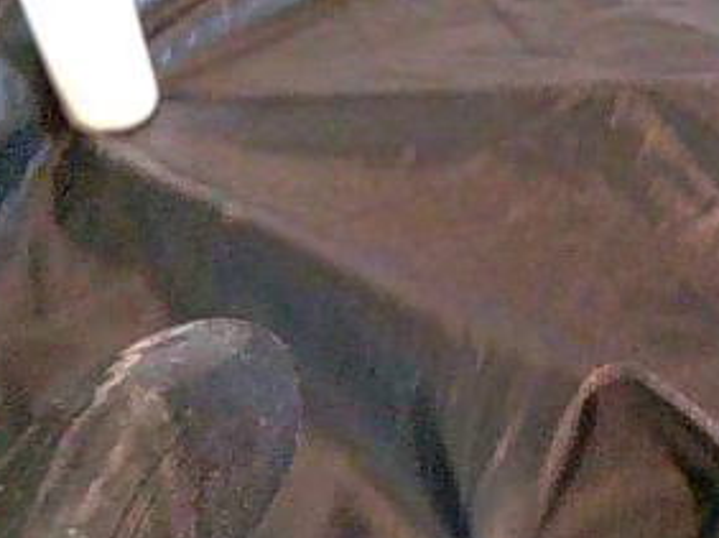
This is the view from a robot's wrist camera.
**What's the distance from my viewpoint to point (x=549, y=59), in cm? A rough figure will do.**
approximately 26 cm

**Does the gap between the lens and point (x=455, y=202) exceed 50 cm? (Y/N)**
N

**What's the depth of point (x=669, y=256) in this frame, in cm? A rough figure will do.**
approximately 22 cm

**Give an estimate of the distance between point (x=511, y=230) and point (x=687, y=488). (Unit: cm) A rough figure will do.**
approximately 7 cm

